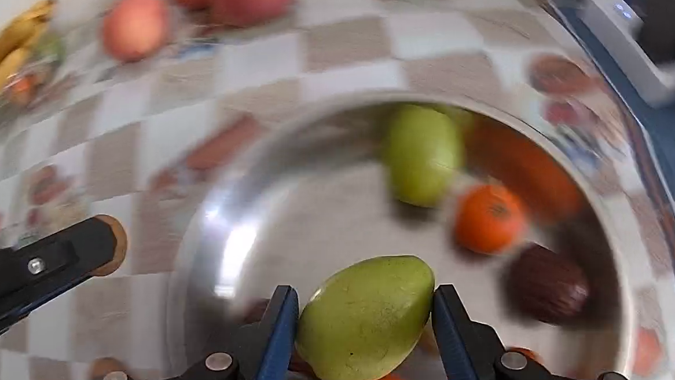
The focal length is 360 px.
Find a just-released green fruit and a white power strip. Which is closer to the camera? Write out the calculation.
Just-released green fruit: at (361, 324), depth ≈ 10.9 cm
White power strip: at (609, 17), depth ≈ 22.2 cm
Comparison: 10.9 < 22.2
Closer to the camera: just-released green fruit
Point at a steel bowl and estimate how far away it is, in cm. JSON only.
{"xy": [303, 205], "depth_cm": 20.1}
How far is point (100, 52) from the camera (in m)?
0.31
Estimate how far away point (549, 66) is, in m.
0.22
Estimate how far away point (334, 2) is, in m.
0.28
